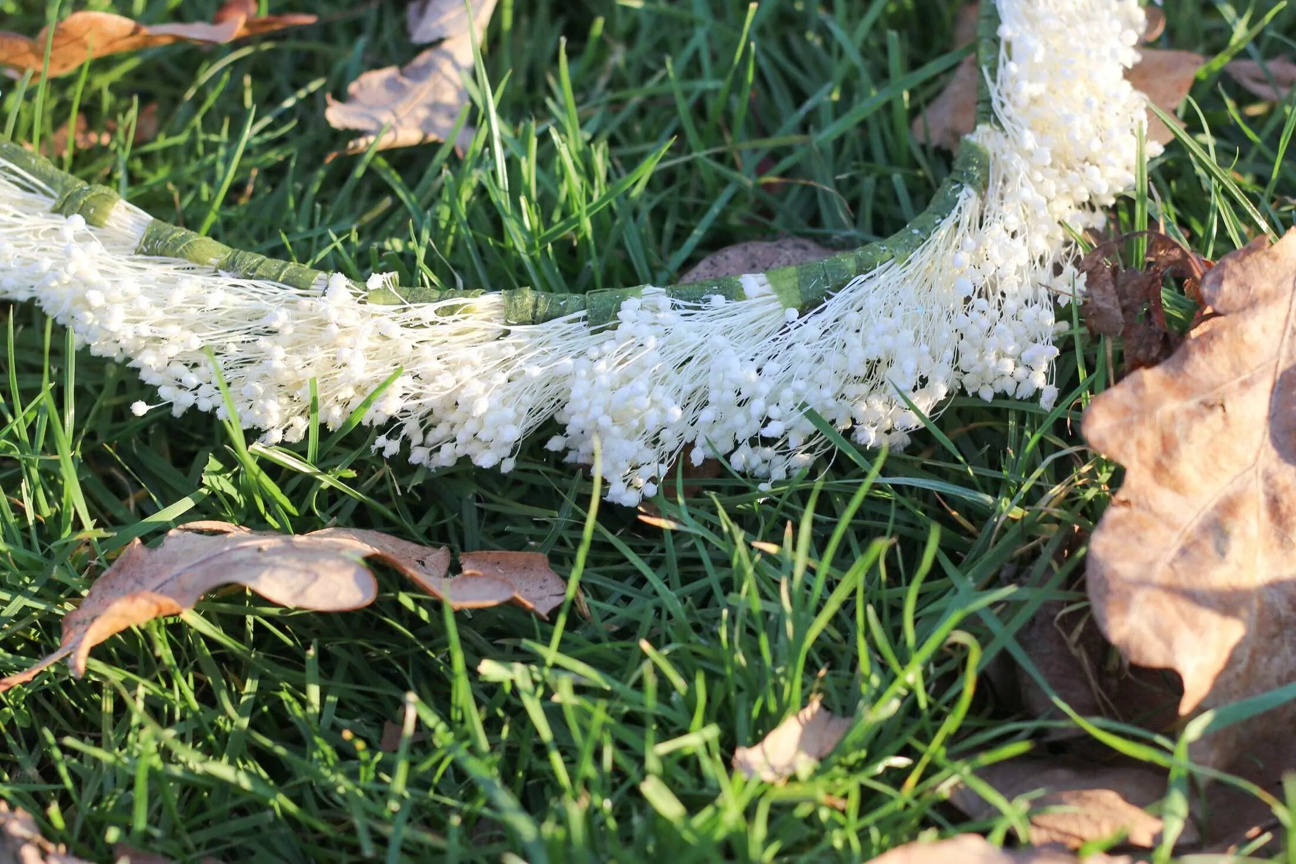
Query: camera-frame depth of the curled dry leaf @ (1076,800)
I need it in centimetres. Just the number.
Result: 30.9
